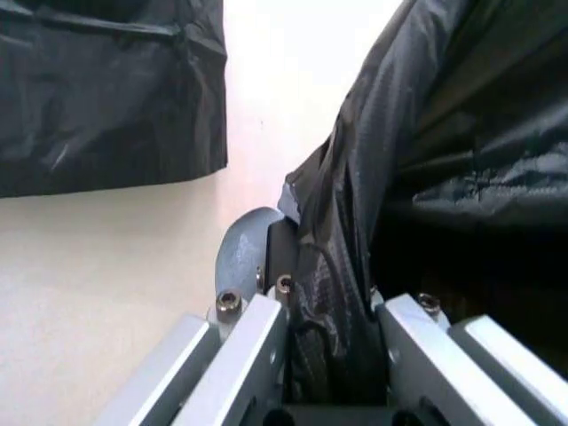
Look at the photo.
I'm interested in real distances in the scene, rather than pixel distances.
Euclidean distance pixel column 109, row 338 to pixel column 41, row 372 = 0.073 m.
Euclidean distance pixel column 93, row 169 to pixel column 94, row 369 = 0.231 m.
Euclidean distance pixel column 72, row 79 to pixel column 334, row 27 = 0.422 m.
